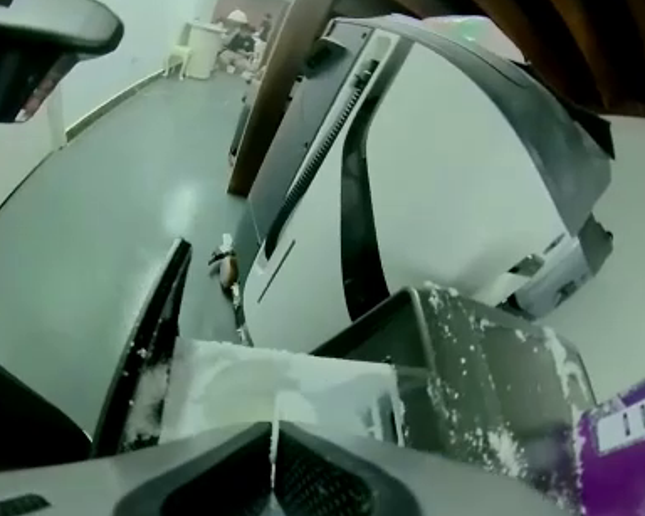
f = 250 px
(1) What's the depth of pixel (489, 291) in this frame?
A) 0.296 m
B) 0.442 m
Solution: B
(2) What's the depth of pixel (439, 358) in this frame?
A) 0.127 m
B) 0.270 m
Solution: A
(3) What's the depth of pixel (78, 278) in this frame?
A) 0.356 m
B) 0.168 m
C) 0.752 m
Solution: C
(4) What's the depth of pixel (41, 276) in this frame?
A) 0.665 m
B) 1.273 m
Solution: A
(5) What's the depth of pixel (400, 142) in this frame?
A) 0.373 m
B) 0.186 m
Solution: A
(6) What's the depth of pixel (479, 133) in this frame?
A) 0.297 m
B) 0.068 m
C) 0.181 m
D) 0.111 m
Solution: A
